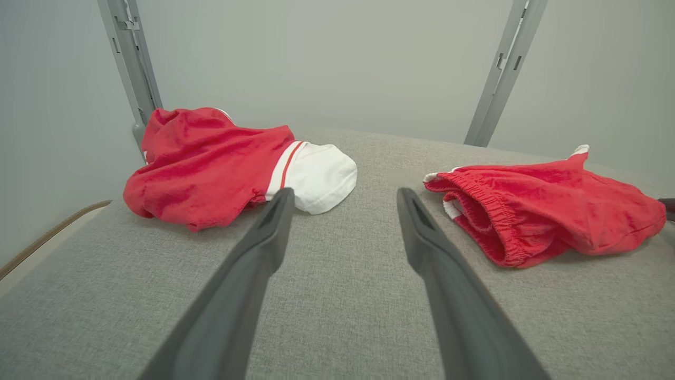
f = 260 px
Is distance camera to the surface at (211,195) smaller than 500 millimetres? Reply YES or NO.
YES.

How far back from the lens is the surface at (66,363) in mm? Roughly is fine. Don't use digits.
One hundred sixty millimetres.

Distance of the surface at (165,226) from the lens in mm? Roughly is fine. Don't use digits.
Two hundred fifty-four millimetres.

What's the camera depth reading for the surface at (330,200) in mm? Roughly is fine. Don't use digits.
Two hundred seventy-six millimetres.

How far is the surface at (211,195) away from the surface at (119,310) in mm? Roughly is fine. Don't use digits.
One hundred ten millimetres.

